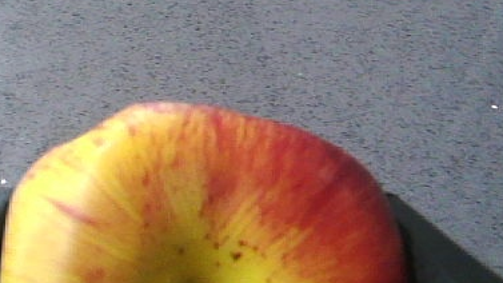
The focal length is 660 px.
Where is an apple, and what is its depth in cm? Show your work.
Pixel: (204, 255)
Opposite edges: (2, 258), (403, 258)
Apparent span = 403 - 2 = 401 px
Real span ≈ 5.7 cm
Distance = focal length × real span / apparent span = 660 × 5.7 / 401 = 9.4 cm
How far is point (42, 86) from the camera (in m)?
0.574
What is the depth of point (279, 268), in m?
0.091
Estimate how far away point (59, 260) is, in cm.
8.8
